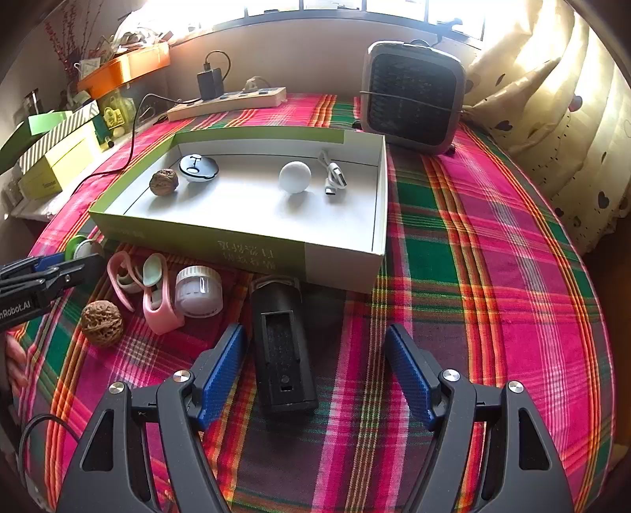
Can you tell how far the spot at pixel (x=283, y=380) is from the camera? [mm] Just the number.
92
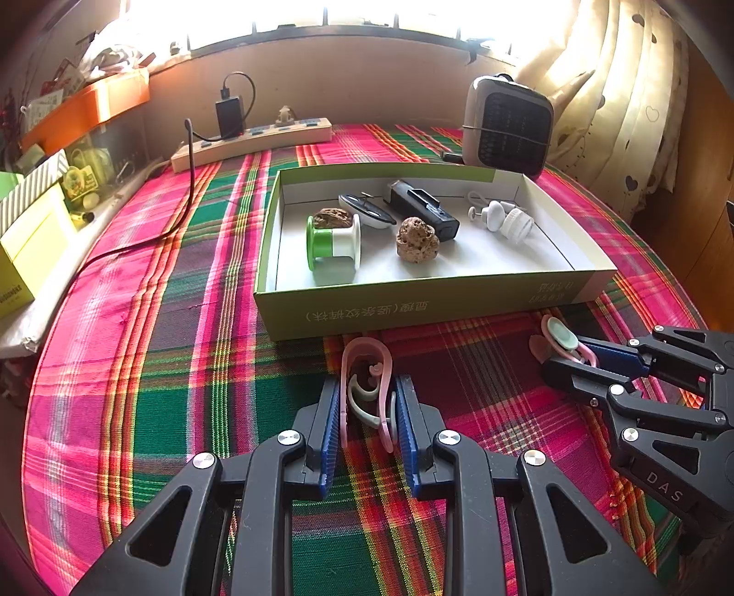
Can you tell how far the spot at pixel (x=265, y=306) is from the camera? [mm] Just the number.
119
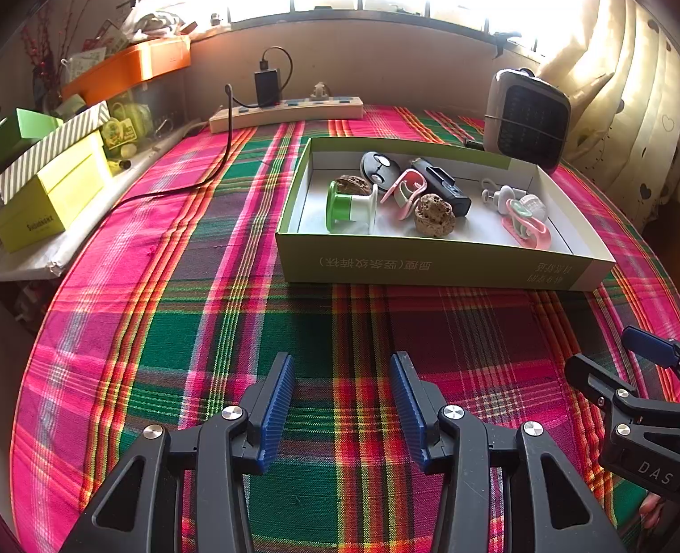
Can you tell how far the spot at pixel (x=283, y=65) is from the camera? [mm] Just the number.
445
